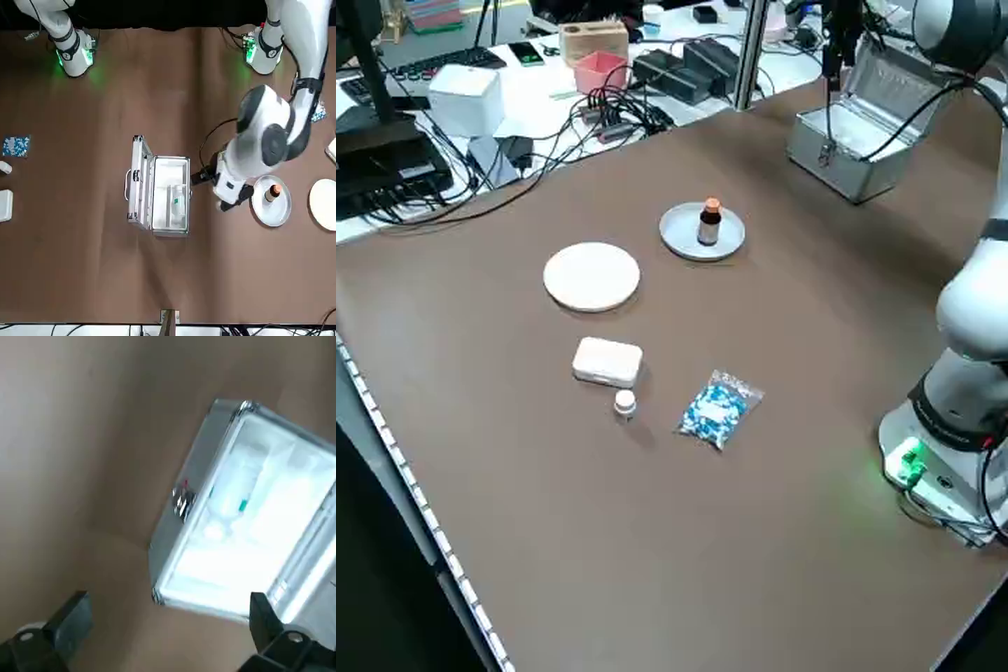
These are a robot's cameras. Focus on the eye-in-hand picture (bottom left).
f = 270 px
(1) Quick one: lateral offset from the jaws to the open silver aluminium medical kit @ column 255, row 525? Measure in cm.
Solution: 8.6 cm to the right
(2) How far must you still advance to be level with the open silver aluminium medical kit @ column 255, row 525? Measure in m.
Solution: roughly 0.164 m
